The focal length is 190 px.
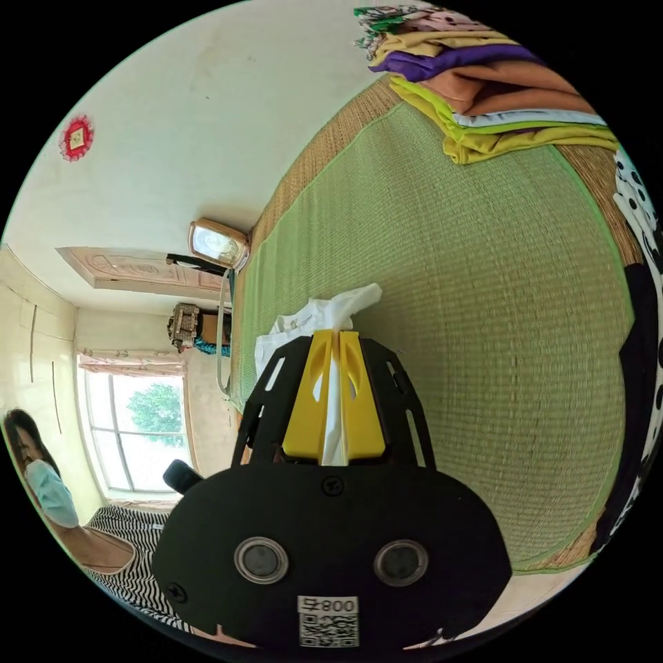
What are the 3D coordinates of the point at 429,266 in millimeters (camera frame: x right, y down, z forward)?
(142, -101, 246)

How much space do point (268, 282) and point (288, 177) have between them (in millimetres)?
532

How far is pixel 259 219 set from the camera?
1.057 m

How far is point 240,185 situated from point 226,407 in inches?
148.45

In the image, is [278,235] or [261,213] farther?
[261,213]

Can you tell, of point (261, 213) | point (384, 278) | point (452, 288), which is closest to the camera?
point (452, 288)

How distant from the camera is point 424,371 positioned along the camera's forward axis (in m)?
0.246

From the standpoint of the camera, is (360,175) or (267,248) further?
(267,248)

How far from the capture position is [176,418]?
2901 millimetres

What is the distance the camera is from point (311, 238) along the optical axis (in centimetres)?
53.0

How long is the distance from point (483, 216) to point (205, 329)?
11.010 ft

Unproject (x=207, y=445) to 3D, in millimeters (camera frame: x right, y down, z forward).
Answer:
(-2444, 2159, 3076)

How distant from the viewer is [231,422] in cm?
343.7

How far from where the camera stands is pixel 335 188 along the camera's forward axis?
0.447 metres

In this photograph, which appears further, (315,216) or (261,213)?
(261,213)

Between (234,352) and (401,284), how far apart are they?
1.383 metres

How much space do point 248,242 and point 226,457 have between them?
4072 mm

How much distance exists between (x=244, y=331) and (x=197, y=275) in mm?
1507

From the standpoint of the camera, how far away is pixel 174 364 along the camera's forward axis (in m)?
2.895

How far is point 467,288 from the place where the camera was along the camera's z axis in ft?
0.670

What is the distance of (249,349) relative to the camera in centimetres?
100.1

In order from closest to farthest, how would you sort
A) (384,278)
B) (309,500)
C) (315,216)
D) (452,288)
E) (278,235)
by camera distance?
(309,500) < (452,288) < (384,278) < (315,216) < (278,235)

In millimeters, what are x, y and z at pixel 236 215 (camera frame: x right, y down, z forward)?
(-595, -773, 1016)
